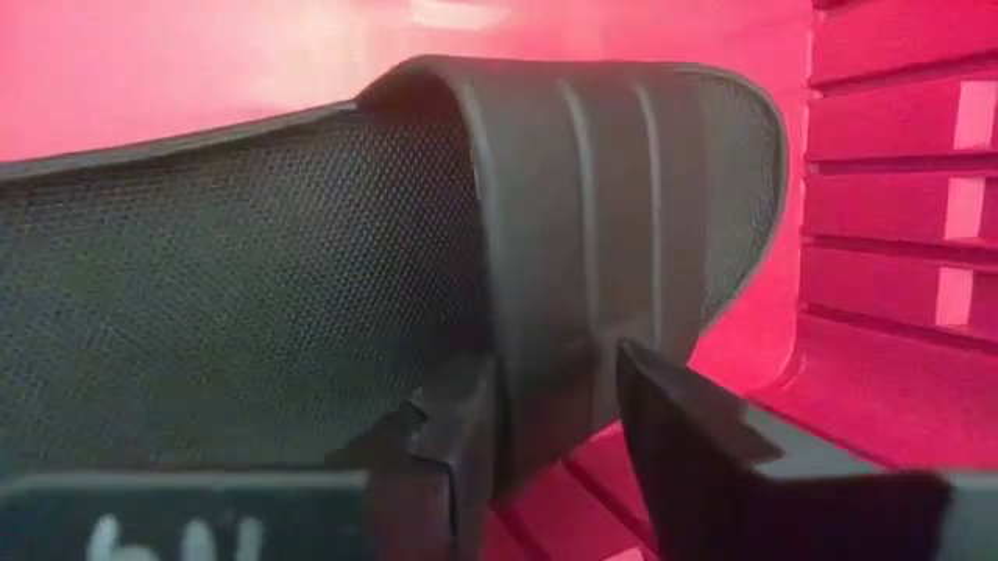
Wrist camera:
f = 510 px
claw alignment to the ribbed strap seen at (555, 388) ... 2 mm to the right, 4 mm down
